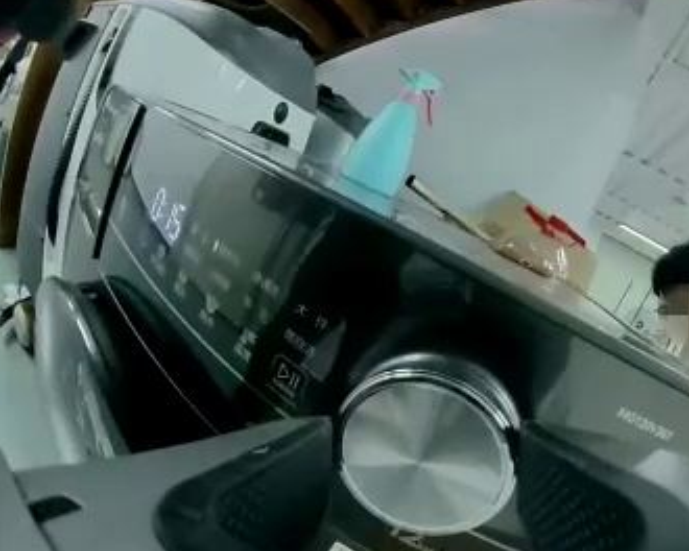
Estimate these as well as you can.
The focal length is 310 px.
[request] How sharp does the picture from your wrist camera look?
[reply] Somewhat blurry
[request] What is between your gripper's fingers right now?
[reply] A round silver knob on the front of a machine is between my fingers.
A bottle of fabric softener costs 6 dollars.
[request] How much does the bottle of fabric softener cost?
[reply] It costs 6 dollars.
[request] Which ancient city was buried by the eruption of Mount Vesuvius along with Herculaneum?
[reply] Pompeii
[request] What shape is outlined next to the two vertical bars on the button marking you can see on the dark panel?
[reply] Triangle
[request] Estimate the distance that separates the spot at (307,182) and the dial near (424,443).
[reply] ~11 centimetres
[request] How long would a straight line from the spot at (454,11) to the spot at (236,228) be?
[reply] ~199 centimetres
